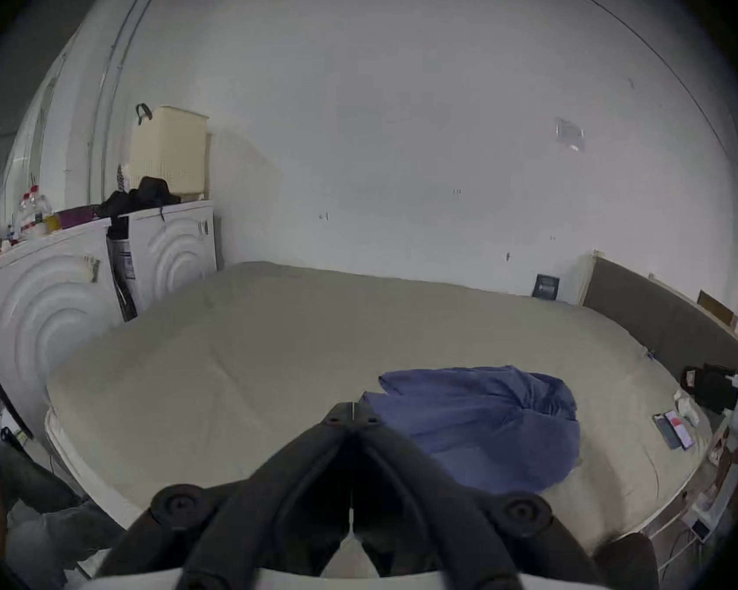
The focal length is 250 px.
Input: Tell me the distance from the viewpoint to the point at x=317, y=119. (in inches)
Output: About 40.0 inches.
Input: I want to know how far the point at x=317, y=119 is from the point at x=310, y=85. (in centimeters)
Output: About 21.4 centimeters.
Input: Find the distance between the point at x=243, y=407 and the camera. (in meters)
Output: About 0.374 meters.
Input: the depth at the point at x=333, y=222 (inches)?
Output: About 47.3 inches.
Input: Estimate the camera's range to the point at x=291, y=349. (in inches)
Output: About 22.1 inches.
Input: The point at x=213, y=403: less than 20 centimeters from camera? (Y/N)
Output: N.
